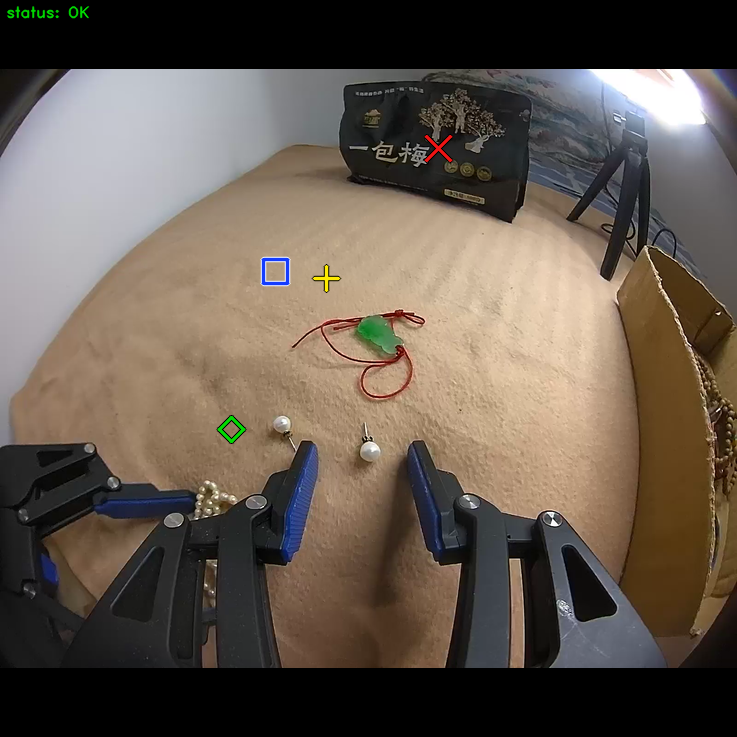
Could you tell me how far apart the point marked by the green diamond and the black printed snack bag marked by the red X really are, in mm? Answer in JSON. {"answer_mm": 332}
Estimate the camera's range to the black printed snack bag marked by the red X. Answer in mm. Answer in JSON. {"answer_mm": 230}
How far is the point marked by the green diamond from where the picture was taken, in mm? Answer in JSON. {"answer_mm": 140}
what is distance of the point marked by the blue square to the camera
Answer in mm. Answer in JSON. {"answer_mm": 210}
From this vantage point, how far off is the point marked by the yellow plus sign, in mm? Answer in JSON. {"answer_mm": 198}
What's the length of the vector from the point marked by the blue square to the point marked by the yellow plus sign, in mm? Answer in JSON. {"answer_mm": 47}
